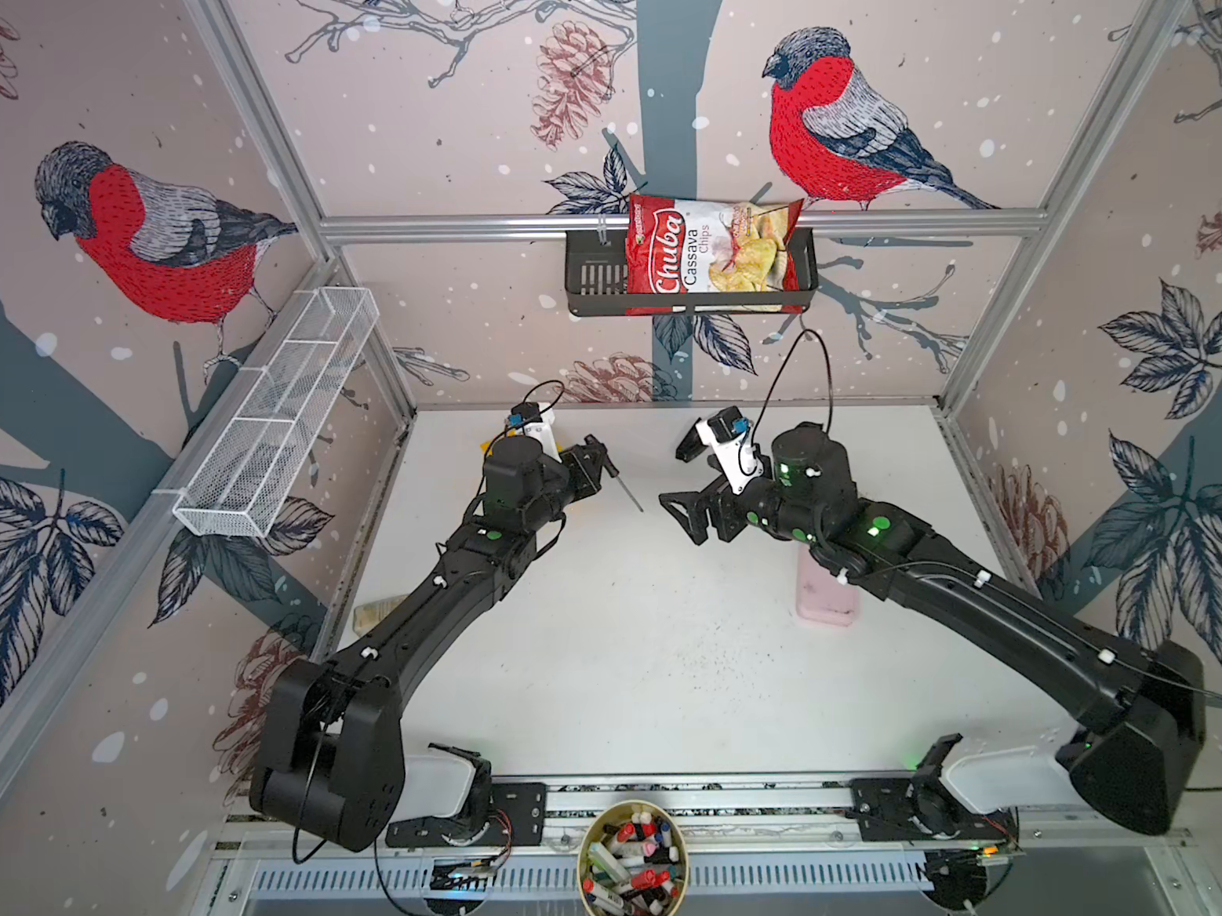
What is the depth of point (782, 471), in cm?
56.2
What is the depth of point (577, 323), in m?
1.13
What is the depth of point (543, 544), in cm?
71.1
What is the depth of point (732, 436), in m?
0.62
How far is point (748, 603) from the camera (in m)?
0.94
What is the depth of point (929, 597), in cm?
50.0
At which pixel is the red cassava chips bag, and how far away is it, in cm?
(717, 246), 88.5 cm
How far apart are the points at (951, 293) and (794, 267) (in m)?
0.37
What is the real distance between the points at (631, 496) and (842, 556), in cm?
38.5
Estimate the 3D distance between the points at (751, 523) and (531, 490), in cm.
25.2
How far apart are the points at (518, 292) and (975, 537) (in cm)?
94.7
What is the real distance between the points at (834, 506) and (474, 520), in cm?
39.6
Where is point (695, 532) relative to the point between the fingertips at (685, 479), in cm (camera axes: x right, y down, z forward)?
0.6, 5.7, -8.5
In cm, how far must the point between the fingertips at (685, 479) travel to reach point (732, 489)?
10.7
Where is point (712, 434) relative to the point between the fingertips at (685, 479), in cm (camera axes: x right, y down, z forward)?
2.4, -5.4, -9.8
